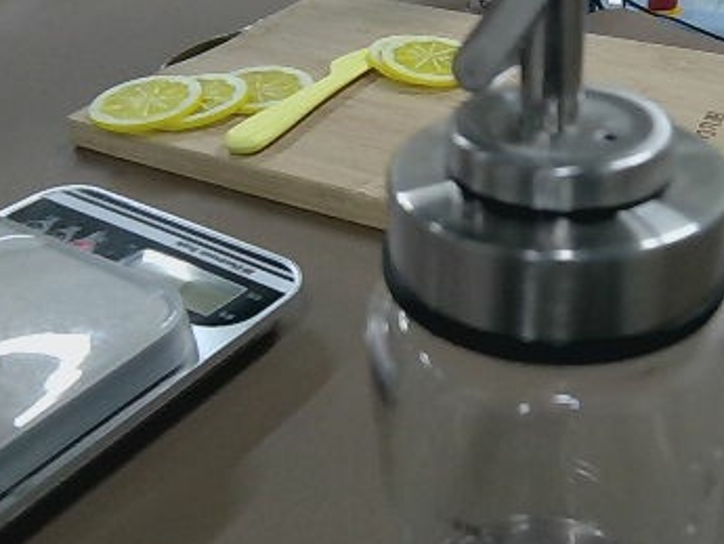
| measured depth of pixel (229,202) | 473 mm. |
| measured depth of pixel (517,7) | 125 mm. |
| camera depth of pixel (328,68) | 561 mm. |
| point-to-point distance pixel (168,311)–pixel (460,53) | 224 mm. |
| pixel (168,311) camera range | 339 mm. |
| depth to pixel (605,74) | 532 mm. |
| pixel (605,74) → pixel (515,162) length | 431 mm. |
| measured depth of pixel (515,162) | 129 mm. |
